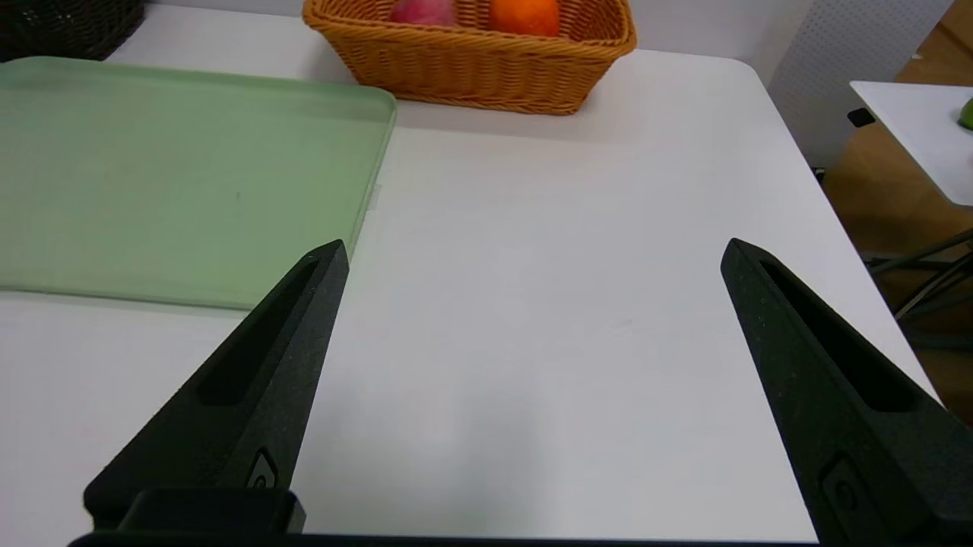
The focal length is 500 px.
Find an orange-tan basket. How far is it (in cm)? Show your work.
Pixel: (470, 71)
Opposite edges: (340, 57), (619, 57)
Size in pixels = 619 - 340 = 279 px
Physical size: about 24.7 cm
Distance from the camera = focal length * physical size / size in pixels = 500 * 24.7 / 279 = 44.3 cm
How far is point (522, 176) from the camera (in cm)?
43.4
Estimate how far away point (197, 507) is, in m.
0.062
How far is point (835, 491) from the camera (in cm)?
8.4
